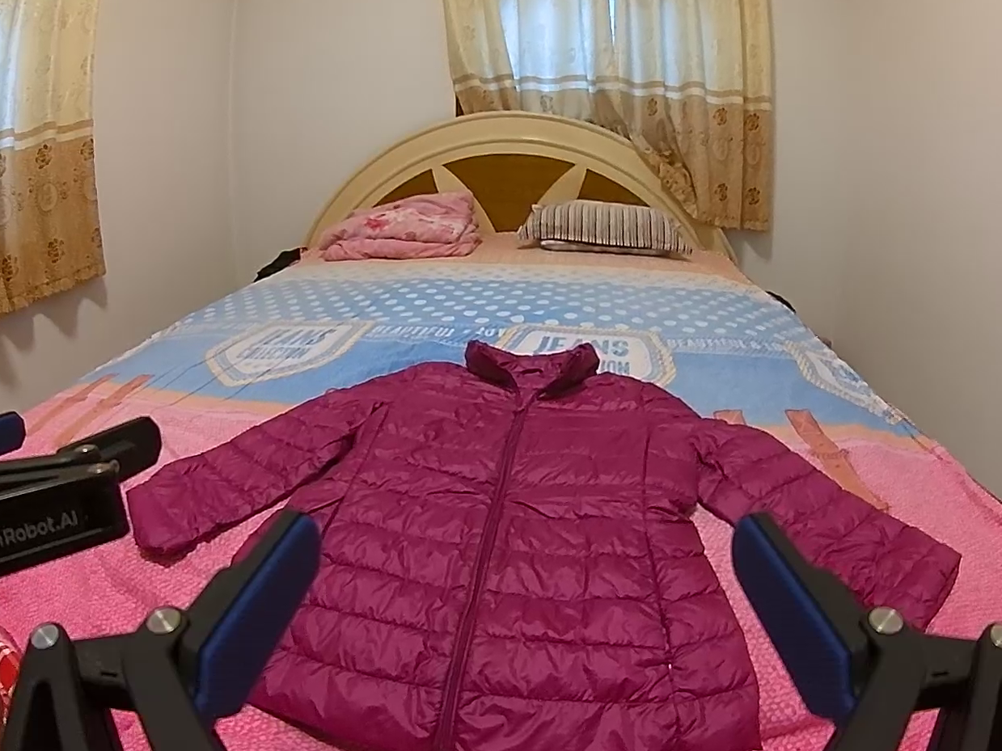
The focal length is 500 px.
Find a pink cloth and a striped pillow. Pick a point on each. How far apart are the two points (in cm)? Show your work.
Pink cloth: at (425, 225), depth ≈ 170.9 cm
Striped pillow: at (569, 225), depth ≈ 176.3 cm
Offset across the image ≈ 52.2 cm
Depth offset = 176.3 − 170.9 = 5.4 cm
Straight-line distance = √(offset across the image² + depth offset²) = √(52.2² + 5.4²) = 52.5 cm
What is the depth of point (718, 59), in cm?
165.5
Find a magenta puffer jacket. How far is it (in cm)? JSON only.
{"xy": [516, 601], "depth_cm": 36.3}
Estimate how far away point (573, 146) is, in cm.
191.9
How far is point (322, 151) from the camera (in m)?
2.071
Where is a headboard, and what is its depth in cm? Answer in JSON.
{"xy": [511, 159], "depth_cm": 197.2}
